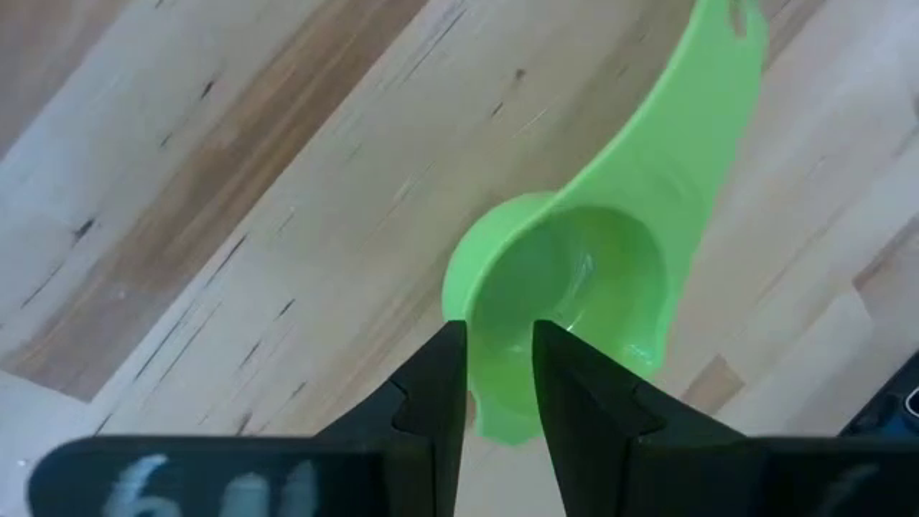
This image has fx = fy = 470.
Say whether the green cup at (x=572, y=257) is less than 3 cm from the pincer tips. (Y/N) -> N
